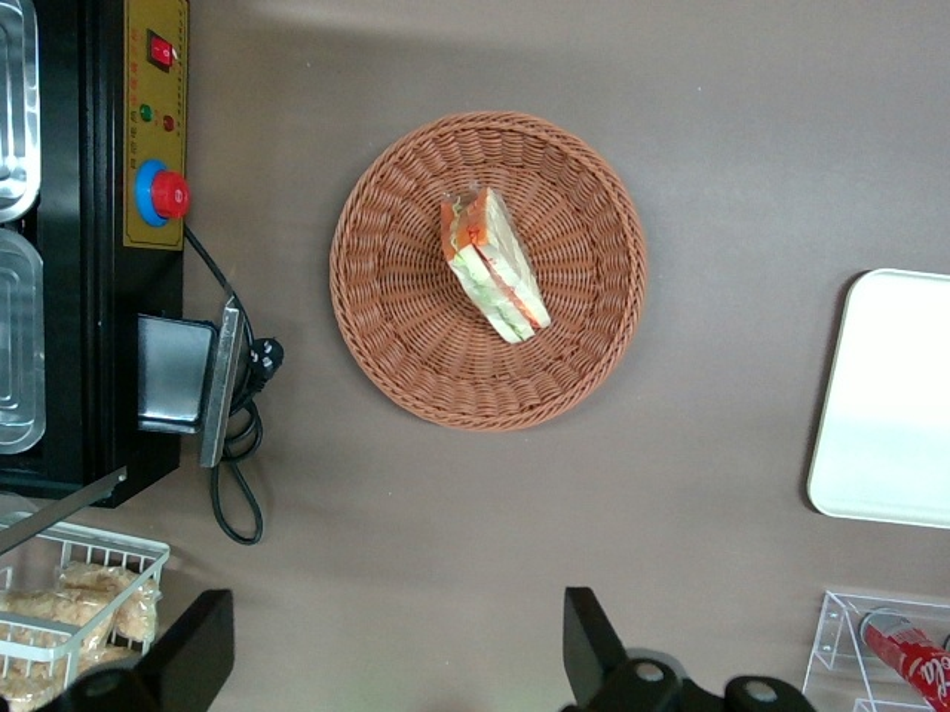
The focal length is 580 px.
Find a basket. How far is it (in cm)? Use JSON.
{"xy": [401, 335], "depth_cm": 57.5}
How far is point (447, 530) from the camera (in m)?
0.623
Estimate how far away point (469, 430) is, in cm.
60.6
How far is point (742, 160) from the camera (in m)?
0.565
